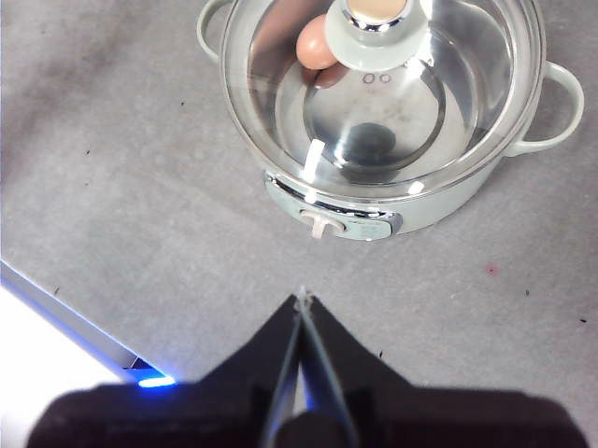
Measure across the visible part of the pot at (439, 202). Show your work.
Real size ≈ 25.1 cm
Opposite edges: (234, 120), (579, 120)
Apparent size = 579 - 234 = 345 px
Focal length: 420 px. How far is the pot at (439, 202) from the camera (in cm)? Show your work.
Depth = focal length * real size / apparent size = 420 * 25.1 / 345 = 30.6 cm
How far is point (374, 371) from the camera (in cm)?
8.6
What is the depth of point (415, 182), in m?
0.301
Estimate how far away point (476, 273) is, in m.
0.403
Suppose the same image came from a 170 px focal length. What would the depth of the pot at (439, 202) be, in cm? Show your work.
Depth = focal length * real size / apparent size = 170 * 25.1 / 345 = 12.4 cm
